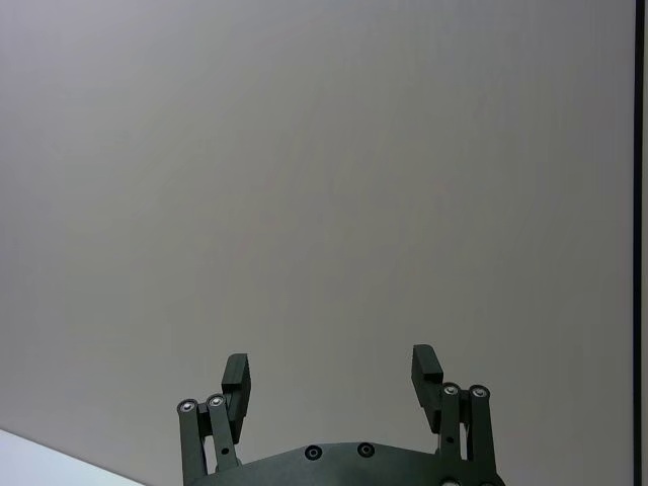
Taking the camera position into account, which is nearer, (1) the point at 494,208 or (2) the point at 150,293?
(1) the point at 494,208

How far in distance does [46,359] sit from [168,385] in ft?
0.774

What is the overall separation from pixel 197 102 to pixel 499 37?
249 millimetres

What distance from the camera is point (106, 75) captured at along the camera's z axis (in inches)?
16.08

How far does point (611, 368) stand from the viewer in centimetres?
24.0

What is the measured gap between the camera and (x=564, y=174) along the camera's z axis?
23.4 cm

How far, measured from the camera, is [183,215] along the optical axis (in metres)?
0.387

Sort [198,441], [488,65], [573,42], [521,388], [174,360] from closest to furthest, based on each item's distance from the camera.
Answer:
[198,441] → [573,42] → [488,65] → [521,388] → [174,360]

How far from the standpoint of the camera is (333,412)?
34.0cm

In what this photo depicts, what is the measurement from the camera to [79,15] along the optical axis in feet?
1.357

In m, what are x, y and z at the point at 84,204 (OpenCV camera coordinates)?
(-0.273, -0.045, 0.455)

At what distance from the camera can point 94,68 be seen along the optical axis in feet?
1.364

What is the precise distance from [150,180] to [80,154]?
11.5cm

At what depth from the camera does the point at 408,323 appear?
0.973 feet

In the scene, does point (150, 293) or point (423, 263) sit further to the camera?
point (150, 293)

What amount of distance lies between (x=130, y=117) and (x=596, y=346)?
44.0cm

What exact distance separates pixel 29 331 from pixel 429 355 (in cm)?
60.4

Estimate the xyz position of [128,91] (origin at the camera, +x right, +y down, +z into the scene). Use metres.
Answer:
(-0.194, -0.153, 0.398)

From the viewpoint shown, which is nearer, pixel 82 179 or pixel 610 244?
pixel 610 244

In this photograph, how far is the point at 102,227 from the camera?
44.6 centimetres

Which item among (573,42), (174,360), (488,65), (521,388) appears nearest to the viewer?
(573,42)

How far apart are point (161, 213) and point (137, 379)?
0.666ft

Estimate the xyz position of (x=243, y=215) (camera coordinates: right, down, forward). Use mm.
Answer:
(-69, -25, 353)
